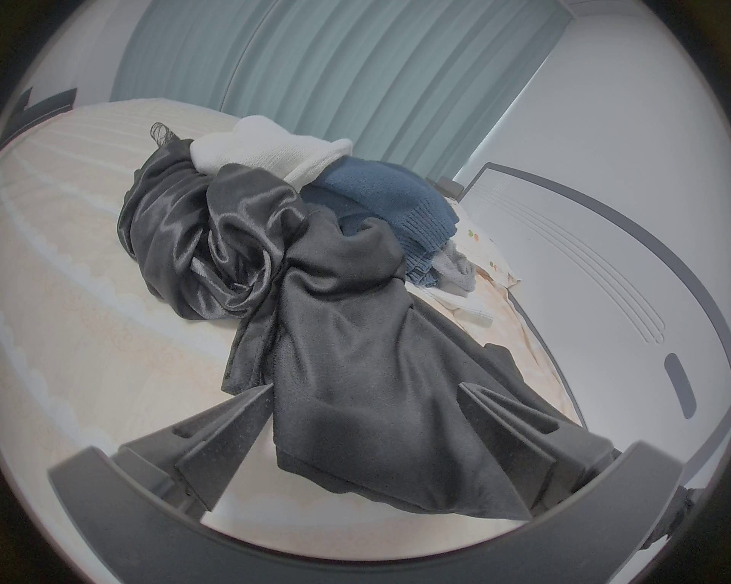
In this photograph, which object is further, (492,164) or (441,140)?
(441,140)

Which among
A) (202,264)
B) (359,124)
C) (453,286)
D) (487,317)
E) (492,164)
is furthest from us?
(359,124)

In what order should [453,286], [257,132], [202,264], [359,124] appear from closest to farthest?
[202,264], [257,132], [453,286], [359,124]

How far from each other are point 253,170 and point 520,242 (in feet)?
2.61

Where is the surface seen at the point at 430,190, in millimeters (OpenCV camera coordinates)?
(80, -123, 216)

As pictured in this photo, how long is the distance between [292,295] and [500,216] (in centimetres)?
90.7

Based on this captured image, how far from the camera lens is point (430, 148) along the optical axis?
1.15 metres

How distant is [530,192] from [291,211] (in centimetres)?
90.6

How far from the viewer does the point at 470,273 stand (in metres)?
0.27

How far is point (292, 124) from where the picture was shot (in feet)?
3.27

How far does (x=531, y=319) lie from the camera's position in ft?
1.53

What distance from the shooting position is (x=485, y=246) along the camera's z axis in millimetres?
548

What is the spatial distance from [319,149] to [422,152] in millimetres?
1398

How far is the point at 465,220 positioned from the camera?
557 mm

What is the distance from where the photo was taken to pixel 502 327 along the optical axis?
0.37 m

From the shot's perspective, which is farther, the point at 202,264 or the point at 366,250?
the point at 366,250

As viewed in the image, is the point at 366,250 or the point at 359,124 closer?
the point at 366,250

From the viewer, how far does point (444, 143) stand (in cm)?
111.7

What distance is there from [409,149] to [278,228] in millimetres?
1455

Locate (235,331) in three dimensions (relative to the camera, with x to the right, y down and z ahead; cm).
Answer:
(-7.9, 2.4, 10.6)

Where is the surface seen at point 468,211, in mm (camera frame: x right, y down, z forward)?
(540, -421, 915)

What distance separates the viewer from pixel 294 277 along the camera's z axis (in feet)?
0.41

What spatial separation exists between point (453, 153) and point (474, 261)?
3.752 ft
